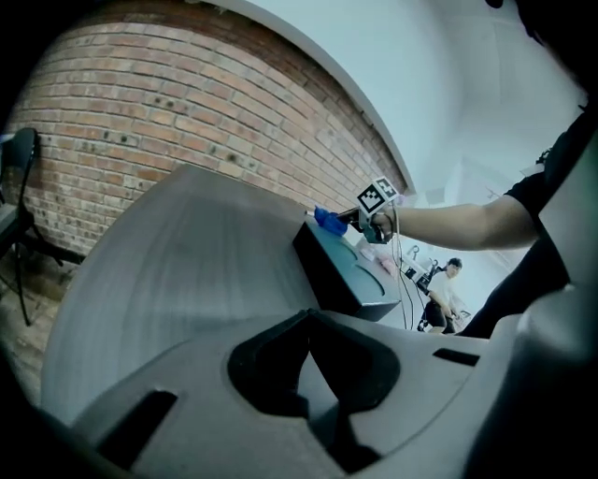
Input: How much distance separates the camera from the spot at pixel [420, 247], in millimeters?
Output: The spot at pixel [420, 247] sits about 2660mm away.
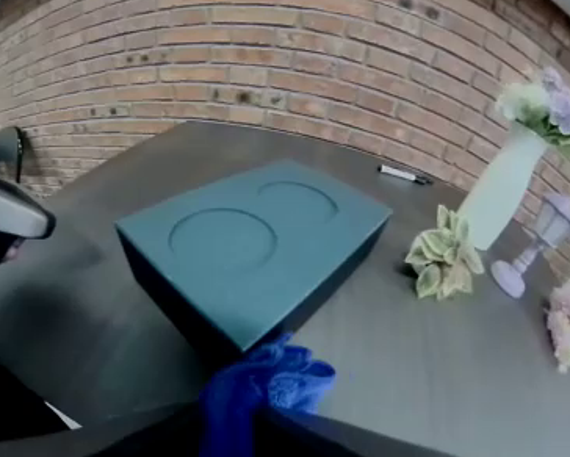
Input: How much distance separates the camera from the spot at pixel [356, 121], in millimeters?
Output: The spot at pixel [356, 121] sits about 707mm away.
